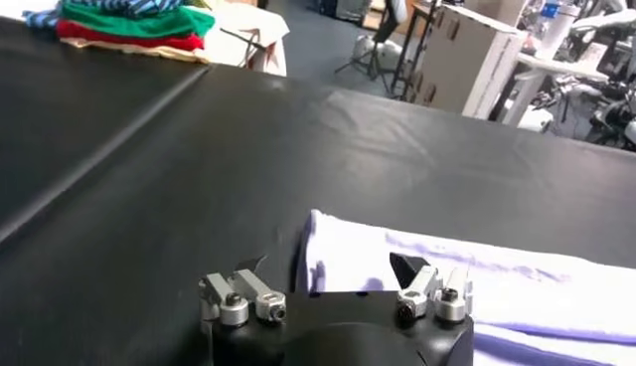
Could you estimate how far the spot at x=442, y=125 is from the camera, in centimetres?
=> approximately 53.7cm
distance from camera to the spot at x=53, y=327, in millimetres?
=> approximately 185mm
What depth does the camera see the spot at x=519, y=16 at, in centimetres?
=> approximately 202.9cm
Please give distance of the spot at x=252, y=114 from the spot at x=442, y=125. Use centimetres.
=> approximately 30.8cm
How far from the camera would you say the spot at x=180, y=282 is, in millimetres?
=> approximately 224mm
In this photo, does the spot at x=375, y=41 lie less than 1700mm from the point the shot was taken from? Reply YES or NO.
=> NO
